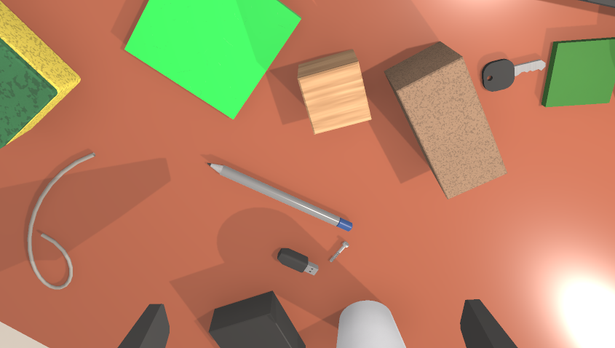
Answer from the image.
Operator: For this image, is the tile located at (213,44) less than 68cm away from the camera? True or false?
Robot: True.
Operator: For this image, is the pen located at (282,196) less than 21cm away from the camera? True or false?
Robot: False.
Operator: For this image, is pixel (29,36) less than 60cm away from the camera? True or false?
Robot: True.
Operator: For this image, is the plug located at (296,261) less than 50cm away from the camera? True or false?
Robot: True.
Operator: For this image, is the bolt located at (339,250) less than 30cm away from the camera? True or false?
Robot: False.
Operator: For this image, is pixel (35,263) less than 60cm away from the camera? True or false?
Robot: True.
